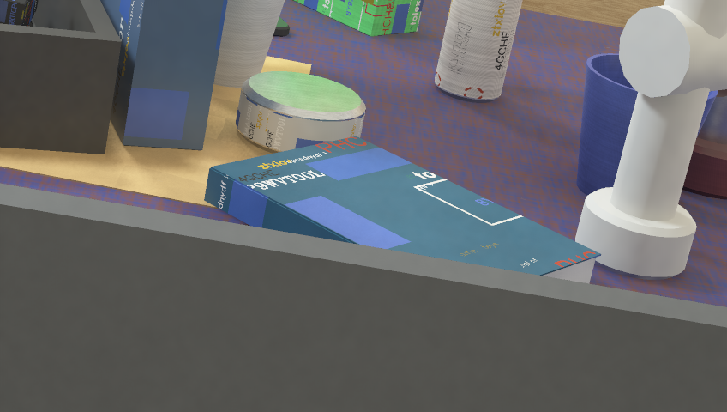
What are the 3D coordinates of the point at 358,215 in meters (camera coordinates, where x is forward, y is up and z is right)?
(1.036, -0.005, -0.003)

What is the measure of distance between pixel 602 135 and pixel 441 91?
0.683 ft

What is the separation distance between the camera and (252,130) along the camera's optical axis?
1168 mm

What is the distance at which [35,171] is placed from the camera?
1.062 metres

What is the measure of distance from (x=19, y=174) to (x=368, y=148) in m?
0.228

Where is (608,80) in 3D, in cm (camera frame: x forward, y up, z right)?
(116.9, 8.3, 16.2)

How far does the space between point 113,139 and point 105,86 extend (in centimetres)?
5.5

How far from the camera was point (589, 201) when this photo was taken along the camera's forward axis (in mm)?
1105

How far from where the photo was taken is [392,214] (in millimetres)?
1048

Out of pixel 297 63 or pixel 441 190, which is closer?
pixel 441 190

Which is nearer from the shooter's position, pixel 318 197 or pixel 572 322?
pixel 572 322

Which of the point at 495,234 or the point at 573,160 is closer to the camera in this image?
the point at 495,234

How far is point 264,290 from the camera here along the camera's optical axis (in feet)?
2.224

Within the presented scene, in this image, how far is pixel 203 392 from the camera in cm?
69.4

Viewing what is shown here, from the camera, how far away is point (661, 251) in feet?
3.546

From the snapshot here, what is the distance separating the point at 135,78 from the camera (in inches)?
43.75

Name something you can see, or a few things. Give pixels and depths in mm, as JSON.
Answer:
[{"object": "can", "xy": [297, 111], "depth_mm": 1152}]

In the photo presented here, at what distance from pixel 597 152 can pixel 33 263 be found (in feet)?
1.956
